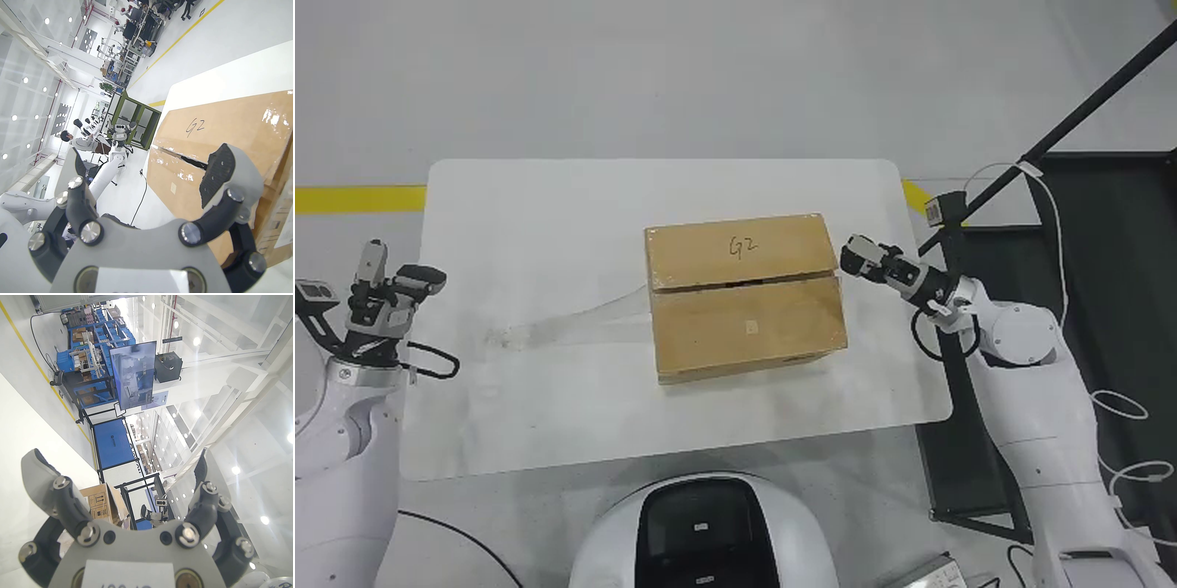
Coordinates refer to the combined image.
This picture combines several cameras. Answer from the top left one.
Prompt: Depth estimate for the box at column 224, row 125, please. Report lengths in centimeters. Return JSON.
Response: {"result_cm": 21.2}

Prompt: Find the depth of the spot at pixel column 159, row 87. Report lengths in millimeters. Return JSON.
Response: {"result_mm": 2745}

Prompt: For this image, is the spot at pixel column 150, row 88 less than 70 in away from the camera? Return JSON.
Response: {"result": false}

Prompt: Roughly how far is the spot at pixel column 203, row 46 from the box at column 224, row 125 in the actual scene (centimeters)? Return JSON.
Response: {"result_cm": 223.3}

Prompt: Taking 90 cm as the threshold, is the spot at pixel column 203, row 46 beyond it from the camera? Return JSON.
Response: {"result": true}

